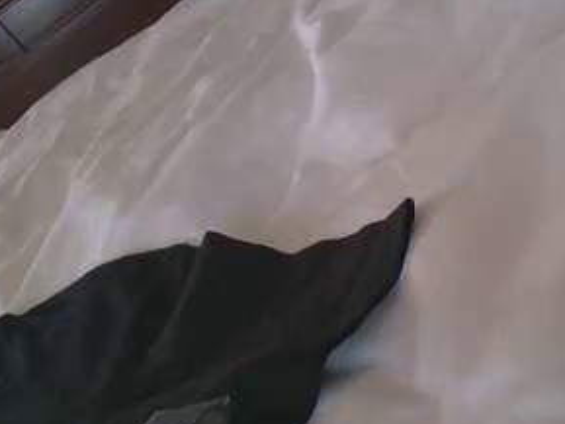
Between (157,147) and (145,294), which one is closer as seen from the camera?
(145,294)

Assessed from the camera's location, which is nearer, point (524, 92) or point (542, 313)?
point (542, 313)

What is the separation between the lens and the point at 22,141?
1245 millimetres

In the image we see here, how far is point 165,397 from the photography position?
350 mm

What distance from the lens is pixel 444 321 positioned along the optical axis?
0.876ft

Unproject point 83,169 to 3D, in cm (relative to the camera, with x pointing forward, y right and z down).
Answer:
(81.4, -20.2, -4.3)

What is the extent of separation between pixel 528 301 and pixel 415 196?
0.111 m

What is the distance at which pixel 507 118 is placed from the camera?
1.127ft

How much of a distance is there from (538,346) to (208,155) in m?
0.380

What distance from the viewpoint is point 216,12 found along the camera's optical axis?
3.862 feet

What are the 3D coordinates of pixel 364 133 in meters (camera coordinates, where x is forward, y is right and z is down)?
(0.440, 0.048, -0.045)

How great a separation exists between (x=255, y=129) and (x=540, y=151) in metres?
0.294

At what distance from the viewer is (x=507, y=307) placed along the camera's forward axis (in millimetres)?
250

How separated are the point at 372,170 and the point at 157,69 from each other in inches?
27.44

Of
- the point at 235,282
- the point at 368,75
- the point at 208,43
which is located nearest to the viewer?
the point at 235,282

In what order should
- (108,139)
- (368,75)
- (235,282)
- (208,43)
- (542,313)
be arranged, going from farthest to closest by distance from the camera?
(208,43) > (108,139) > (368,75) > (235,282) > (542,313)

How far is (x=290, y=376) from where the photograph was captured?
0.296 meters

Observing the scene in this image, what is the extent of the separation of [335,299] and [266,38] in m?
0.541

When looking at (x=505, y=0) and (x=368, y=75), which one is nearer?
(x=505, y=0)

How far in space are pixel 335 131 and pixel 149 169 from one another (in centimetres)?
20.8

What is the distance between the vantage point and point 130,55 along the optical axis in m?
1.336

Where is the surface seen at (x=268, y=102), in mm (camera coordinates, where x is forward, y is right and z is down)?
(603, -9, -84)

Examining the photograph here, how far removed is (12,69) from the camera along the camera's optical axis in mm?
2996
